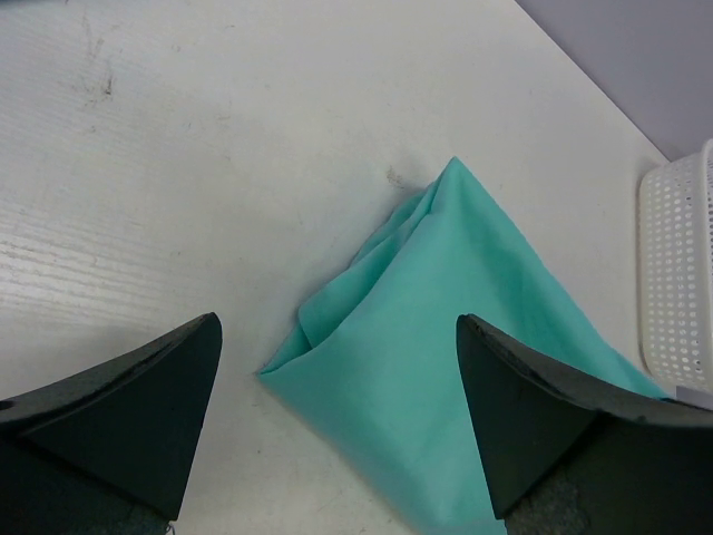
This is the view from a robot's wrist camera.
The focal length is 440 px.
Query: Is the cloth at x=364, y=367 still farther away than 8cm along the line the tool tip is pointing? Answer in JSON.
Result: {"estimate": false}
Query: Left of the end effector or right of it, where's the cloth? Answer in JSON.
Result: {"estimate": "right"}
